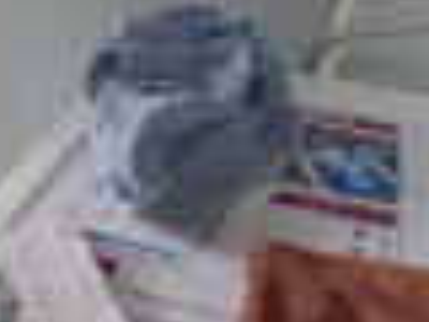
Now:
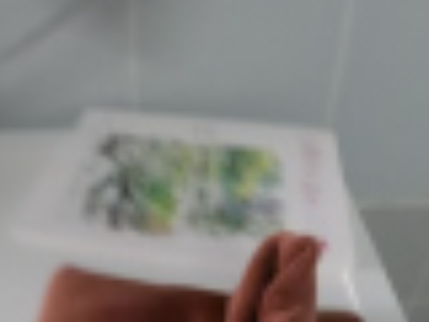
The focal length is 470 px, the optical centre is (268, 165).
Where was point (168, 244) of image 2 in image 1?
out of view
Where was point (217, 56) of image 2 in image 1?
out of view
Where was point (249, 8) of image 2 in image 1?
out of view
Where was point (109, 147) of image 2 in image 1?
out of view
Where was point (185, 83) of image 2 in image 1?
out of view
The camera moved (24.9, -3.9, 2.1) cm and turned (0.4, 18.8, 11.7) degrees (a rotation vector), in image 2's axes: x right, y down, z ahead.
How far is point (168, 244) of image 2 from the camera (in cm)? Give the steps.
Match in image 1: out of view, so can't triangulate
Estimated depth ≈ 30.5 cm
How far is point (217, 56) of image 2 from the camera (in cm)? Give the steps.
Match in image 1: out of view, so can't triangulate
Estimated depth ≈ 43.0 cm
